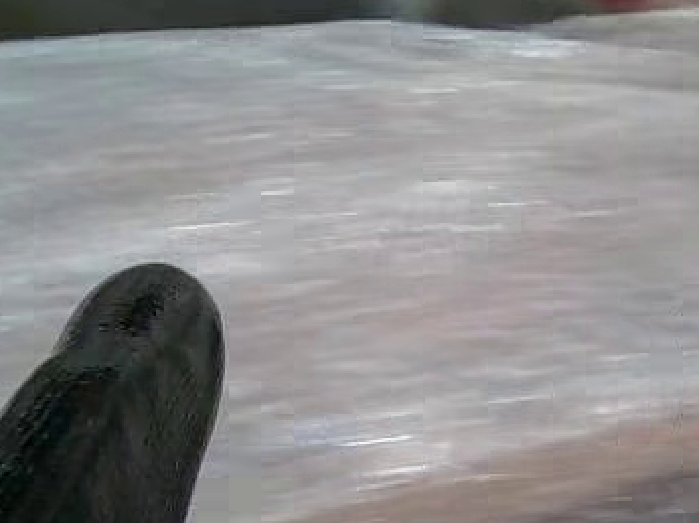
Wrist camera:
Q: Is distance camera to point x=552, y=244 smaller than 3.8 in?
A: No.
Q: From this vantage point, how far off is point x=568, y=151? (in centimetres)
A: Maybe 26.0 cm.
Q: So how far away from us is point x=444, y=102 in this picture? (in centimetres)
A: Roughly 27.8 cm.
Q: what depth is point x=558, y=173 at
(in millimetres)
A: Somewhere near 251 mm.
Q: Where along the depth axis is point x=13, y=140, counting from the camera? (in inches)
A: About 10.0 in from the camera.
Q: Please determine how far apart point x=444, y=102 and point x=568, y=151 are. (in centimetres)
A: Roughly 4.6 cm in a straight line.
